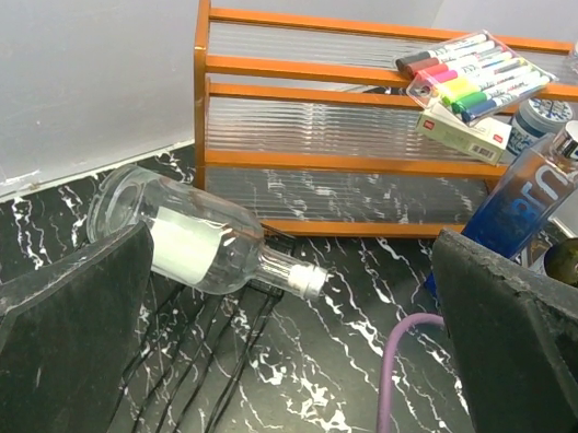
Operator: To drag the blue bottle @ <554, 166> toward the centre of the photo, which way should it be pulled, left or right?
Robot: Left
Operator: Turn this picture through a full turn: is the blue bottle @ <554, 166> then on the right or left of it?
Robot: Right
